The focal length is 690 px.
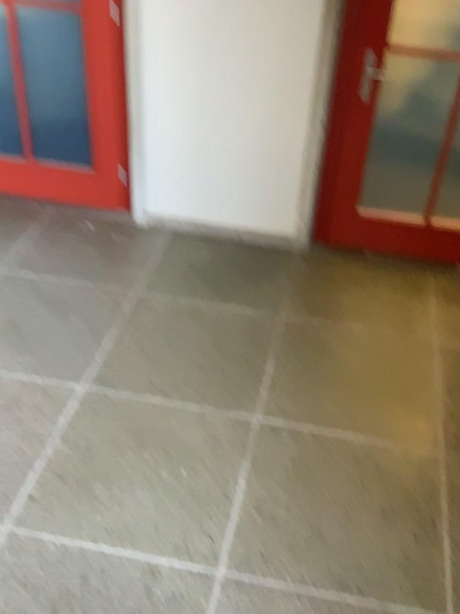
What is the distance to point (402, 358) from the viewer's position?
3103 millimetres

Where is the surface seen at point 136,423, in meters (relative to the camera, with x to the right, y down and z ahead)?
(-0.36, 0.45, 2.73)

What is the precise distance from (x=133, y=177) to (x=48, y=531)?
2079 millimetres

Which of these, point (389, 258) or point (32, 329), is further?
point (389, 258)

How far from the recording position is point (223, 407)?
2.82 meters

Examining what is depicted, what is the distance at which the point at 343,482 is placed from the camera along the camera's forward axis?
2.55m

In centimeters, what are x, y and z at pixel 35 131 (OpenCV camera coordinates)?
(-107, -96, 382)

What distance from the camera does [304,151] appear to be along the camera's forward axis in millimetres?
3509

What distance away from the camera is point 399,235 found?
373 centimetres

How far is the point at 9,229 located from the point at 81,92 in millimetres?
835

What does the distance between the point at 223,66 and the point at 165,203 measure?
860 millimetres

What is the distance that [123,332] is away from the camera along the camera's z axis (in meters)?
3.16

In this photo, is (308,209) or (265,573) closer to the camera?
(265,573)

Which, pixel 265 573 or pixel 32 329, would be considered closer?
pixel 265 573

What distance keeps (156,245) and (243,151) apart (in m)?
0.69

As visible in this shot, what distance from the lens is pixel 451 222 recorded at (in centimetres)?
366

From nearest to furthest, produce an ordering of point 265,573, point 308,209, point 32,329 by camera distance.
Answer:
1. point 265,573
2. point 32,329
3. point 308,209

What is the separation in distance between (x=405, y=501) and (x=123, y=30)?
254 cm

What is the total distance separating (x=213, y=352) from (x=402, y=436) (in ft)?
2.89

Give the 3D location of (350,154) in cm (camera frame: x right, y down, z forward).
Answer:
(62, -78, 351)

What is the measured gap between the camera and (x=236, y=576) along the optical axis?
2.24m

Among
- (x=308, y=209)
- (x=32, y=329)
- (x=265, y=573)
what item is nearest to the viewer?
(x=265, y=573)

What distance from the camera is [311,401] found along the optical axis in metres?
2.87
